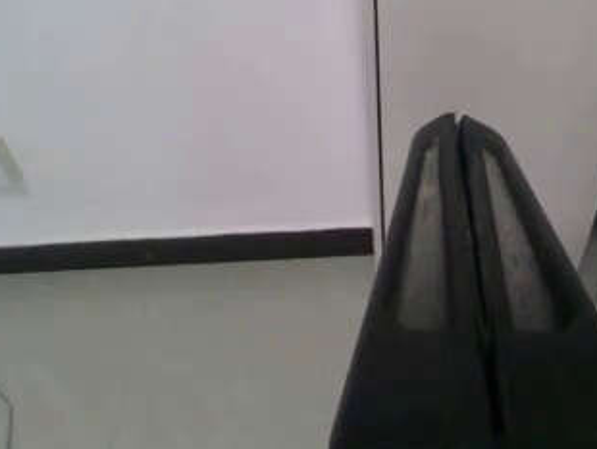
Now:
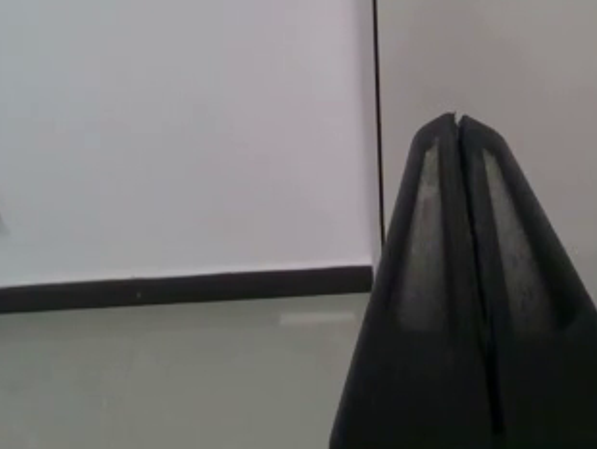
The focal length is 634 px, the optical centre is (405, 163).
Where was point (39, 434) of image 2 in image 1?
[59, 381]
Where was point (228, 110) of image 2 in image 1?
[238, 73]
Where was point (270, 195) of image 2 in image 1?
[276, 157]
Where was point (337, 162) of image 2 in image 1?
[340, 125]
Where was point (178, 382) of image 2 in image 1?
[188, 335]
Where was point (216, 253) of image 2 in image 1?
[225, 214]
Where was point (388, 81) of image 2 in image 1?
[386, 22]
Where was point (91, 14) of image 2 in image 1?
out of view
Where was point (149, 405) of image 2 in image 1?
[161, 355]
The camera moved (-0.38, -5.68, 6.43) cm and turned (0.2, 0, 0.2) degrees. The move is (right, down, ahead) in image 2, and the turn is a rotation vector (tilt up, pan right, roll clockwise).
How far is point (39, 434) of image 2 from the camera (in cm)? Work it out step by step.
Same point in image 1: (59, 381)
Lens distortion: small
Corrected for the turn = (59, 381) rotated by (-0.2, 0, -0.2) degrees = (59, 385)
Disparity in y = 385 - 434 = -49 px
Pixels from centre = 385 - 163 = 222 px
Depth = (focal length * move down - pixels from centre * move ahead) / disparity = (634 * (-5.68) - 222 * 6.43) / (-49) = (-3601.12 - 1427.46) / (-49) = -5028.58 / (-49) = 102.6 cm
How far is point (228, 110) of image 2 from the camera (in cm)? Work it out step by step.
Same point in image 1: (238, 73)
Lens distortion: small
Corrected for the turn = (238, 73) rotated by (-0.2, 0, -0.2) degrees = (238, 76)
Disparity in y = 76 - 110 = -34 px
Pixels from centre = 76 - 163 = -87 px
Depth = (focal length * move down - pixels from centre * move ahead) / disparity = (634 * (-5.68) - (-87) * 6.43) / (-34) = (-3601.12 - (-559.41)) / (-34) = -3041.71 / (-34) = 89.5 cm
